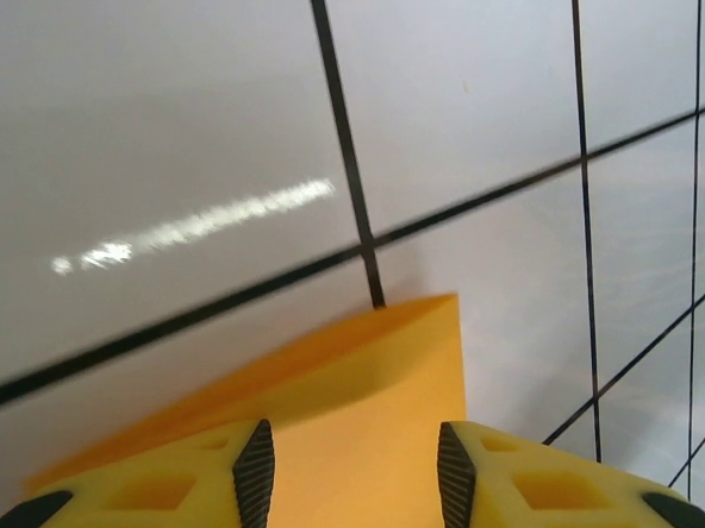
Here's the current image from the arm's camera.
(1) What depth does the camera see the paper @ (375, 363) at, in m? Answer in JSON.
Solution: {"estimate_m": 0.112}
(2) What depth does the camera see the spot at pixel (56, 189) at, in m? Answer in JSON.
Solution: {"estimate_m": 0.076}
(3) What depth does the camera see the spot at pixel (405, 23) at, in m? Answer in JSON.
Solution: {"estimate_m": 0.113}
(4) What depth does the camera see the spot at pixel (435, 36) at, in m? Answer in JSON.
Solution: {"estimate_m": 0.119}
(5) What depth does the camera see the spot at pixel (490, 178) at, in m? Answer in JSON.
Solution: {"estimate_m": 0.138}
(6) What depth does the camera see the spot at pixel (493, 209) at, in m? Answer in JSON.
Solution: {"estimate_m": 0.141}
